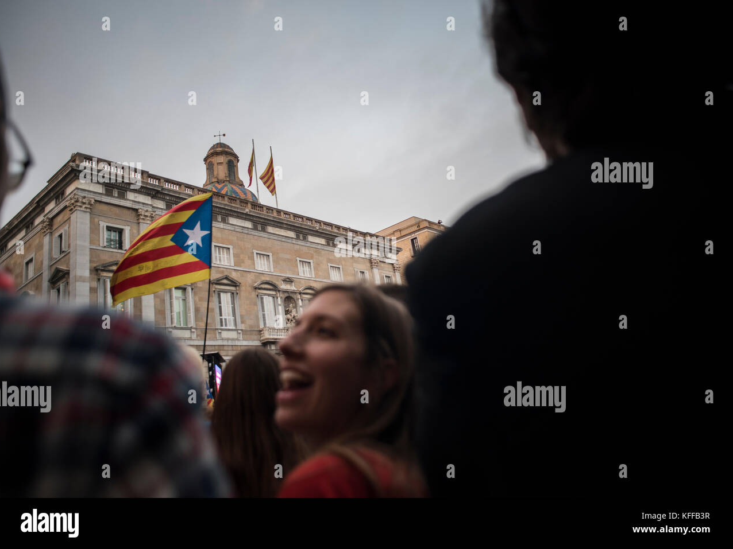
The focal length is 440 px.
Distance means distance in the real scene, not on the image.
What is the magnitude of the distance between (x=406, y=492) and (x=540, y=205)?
907 mm

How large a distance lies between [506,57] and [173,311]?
18.0 meters

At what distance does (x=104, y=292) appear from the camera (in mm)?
15874

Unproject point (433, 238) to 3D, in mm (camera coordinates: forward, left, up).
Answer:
(1268, -196, 105)

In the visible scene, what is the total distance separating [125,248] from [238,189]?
25.3 m

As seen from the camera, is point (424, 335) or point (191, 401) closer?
point (191, 401)

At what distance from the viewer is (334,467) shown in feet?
3.79

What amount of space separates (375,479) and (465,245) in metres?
0.68

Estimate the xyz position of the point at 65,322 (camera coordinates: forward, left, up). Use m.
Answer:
(0.66, 0.45, -0.07)

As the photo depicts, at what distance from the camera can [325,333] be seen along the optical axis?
5.03ft

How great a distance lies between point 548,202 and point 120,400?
41.9 inches

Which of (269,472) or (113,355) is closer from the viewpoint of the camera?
(113,355)

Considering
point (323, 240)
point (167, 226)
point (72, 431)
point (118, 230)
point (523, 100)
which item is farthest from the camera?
point (323, 240)

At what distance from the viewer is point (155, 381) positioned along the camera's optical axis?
2.10 ft

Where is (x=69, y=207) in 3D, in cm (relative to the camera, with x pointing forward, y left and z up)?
(1562, 1061, 240)

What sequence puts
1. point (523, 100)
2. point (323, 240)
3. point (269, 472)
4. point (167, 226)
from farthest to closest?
point (323, 240) > point (167, 226) > point (269, 472) > point (523, 100)

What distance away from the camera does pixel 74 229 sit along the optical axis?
1556 cm

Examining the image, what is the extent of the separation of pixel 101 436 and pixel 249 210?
19622 millimetres

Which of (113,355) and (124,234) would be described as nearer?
(113,355)

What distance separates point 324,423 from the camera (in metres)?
1.43

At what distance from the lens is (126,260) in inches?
272

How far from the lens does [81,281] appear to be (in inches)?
597

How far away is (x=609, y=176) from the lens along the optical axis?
1.18m
